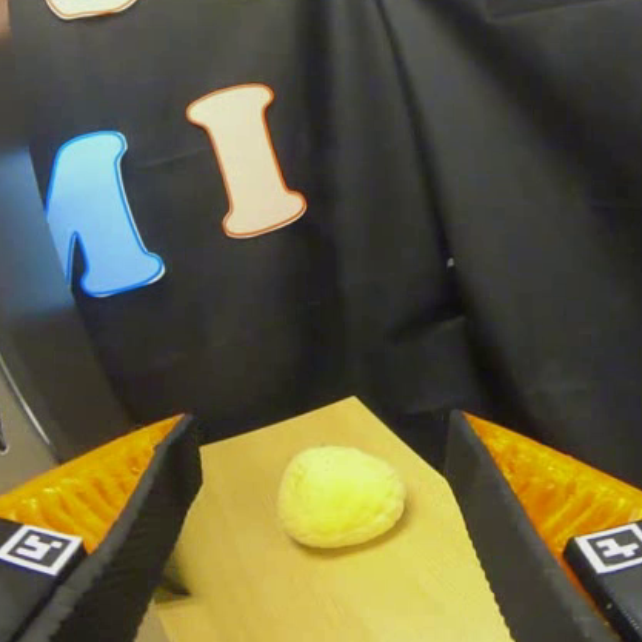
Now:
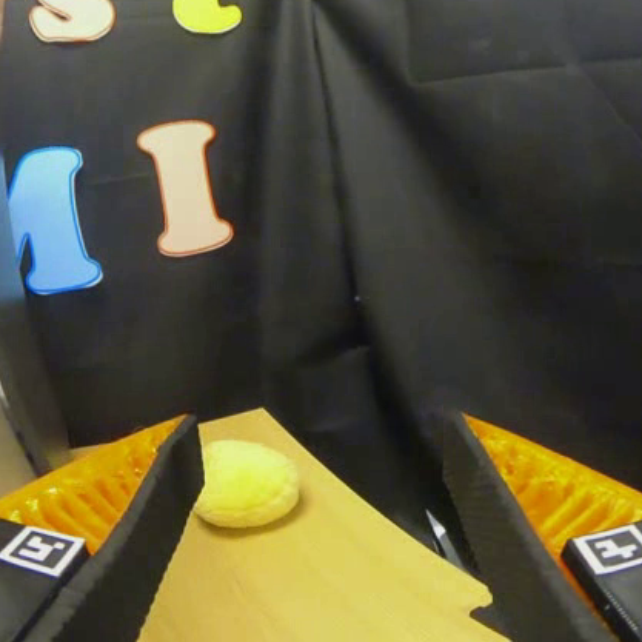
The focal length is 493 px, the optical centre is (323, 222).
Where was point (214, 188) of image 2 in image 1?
[280, 157]
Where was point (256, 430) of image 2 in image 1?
[350, 430]
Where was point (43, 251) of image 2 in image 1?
[95, 249]
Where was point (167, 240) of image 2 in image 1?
[232, 221]
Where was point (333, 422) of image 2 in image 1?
[429, 403]
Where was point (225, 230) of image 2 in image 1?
[297, 202]
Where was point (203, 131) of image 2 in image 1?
[261, 95]
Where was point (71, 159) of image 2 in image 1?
[114, 143]
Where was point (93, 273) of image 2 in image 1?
[153, 267]
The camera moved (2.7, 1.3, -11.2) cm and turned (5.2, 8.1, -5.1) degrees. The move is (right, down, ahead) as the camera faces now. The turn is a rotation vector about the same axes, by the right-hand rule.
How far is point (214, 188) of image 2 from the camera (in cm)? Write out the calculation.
Same point in image 1: (280, 157)
Lens distortion: too large to triangulate
Depth by eye: about 104.3 cm
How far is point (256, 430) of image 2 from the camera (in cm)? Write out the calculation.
Same point in image 1: (350, 430)
Lens distortion: too large to triangulate
Depth by eye: about 88.9 cm
